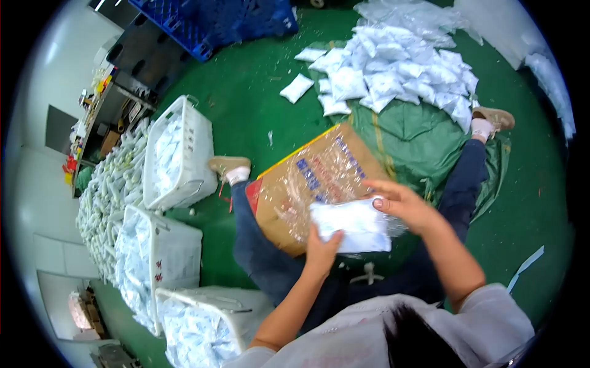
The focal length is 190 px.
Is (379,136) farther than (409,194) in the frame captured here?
Yes

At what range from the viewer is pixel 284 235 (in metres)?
0.577

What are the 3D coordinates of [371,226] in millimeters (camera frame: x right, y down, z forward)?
(152, 87, 333)

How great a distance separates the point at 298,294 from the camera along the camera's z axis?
338 millimetres

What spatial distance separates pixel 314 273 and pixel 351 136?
1.388 feet

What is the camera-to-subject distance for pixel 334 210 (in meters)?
0.368

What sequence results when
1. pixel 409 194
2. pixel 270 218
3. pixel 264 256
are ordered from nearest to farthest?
pixel 409 194, pixel 264 256, pixel 270 218

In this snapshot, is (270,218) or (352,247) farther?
(270,218)

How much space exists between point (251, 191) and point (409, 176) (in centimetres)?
59.3

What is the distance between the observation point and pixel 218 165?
3.006 feet

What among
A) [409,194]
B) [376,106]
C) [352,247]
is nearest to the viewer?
[409,194]

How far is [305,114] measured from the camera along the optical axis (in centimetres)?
89.1

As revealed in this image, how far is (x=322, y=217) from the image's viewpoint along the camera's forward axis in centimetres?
38.7

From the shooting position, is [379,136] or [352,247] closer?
[352,247]

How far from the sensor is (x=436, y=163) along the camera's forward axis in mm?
614

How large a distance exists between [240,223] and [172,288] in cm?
55.6

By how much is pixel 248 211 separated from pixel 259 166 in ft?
1.066

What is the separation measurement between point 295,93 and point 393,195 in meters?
0.781

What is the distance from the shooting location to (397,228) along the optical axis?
322 millimetres

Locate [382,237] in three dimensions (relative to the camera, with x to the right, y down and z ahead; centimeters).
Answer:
(17.8, 11.2, 32.9)

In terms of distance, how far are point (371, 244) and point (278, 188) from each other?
0.367m

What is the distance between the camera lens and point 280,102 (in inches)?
38.67

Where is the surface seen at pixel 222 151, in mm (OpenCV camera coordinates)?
(-417, -174, 1061)
